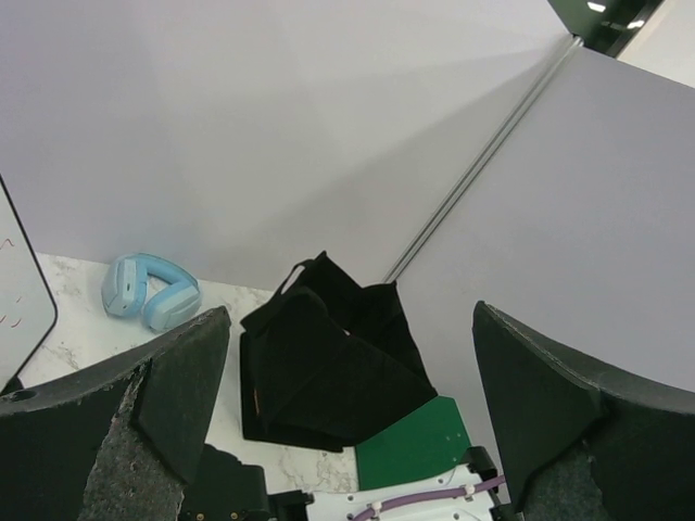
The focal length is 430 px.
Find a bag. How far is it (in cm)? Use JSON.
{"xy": [333, 373], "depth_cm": 66.7}
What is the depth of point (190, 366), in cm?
11.4
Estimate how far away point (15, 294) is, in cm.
58.4
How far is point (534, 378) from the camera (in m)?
0.10
